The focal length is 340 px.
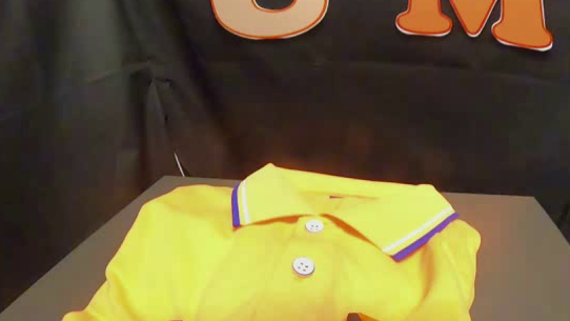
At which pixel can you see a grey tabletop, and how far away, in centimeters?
(530, 294), 19.7 centimeters

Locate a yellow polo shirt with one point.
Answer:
(278, 294)

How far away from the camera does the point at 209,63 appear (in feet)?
2.621

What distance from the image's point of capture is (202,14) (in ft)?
2.425

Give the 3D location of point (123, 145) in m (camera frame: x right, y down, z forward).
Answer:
(-0.396, -0.047, 0.769)

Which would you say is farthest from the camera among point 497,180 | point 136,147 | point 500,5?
point 136,147

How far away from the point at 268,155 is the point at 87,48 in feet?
1.788

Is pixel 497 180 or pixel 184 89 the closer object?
pixel 497 180

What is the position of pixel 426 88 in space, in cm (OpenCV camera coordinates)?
(31.2, -18.5, 68.8)

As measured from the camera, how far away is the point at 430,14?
610mm

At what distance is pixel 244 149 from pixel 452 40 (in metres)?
0.602

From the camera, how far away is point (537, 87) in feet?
1.959

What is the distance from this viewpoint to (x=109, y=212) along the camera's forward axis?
0.735 metres

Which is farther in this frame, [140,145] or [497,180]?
[140,145]

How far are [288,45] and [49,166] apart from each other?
599mm

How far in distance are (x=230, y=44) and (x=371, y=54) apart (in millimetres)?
327

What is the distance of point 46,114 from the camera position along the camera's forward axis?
558 millimetres

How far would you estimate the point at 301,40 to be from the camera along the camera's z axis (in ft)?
2.354

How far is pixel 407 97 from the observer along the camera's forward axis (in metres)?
0.710
